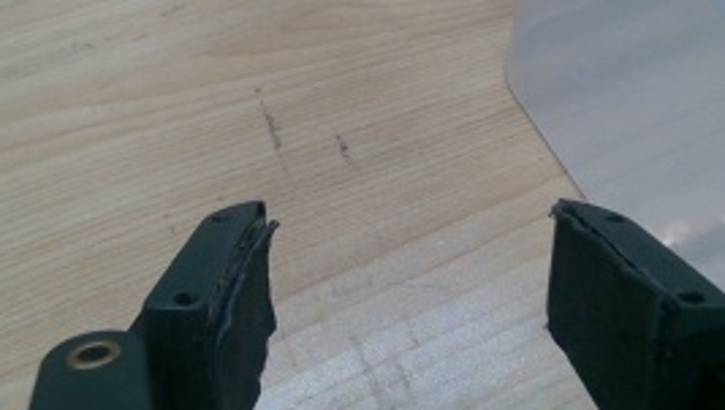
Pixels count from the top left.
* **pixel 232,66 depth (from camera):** 22.7 cm.
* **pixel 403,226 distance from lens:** 19.2 cm.
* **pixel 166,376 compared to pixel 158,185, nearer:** Pixel 166,376.
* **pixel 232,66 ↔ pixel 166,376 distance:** 17.5 cm.
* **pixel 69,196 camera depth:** 20.4 cm.
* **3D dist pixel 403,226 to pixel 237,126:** 7.2 cm.
